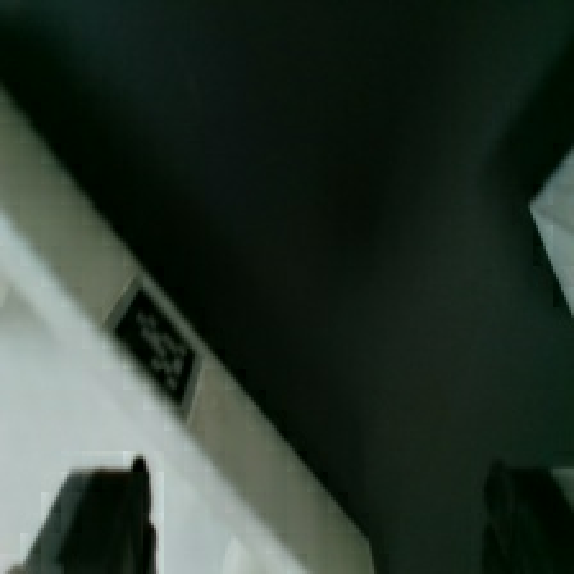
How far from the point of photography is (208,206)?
0.404ft

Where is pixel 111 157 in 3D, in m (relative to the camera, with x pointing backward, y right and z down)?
(-0.120, -0.053, -0.021)

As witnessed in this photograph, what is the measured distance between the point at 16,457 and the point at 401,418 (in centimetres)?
12.6

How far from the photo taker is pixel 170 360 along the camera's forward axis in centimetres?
11.3

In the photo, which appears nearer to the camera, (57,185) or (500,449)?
(57,185)

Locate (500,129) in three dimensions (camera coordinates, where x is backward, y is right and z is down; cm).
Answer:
(-12.2, 6.3, -2.6)

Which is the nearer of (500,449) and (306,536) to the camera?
(306,536)

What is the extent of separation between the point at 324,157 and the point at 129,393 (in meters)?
0.066

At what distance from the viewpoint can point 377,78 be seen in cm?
11.9

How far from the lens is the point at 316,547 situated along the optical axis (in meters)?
0.120

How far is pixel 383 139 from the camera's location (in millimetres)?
122

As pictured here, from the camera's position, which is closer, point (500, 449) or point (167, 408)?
point (167, 408)

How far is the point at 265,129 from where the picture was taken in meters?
0.120

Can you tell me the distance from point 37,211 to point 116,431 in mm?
46

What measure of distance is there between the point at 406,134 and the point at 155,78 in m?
0.074

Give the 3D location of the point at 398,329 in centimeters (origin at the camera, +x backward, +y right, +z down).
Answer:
(-13.2, 3.5, 0.9)

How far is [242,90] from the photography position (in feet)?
0.387

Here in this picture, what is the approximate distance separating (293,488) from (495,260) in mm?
76

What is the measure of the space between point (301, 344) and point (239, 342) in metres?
0.020

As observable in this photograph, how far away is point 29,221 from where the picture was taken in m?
0.100

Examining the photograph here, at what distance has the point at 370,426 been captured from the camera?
13.7 centimetres
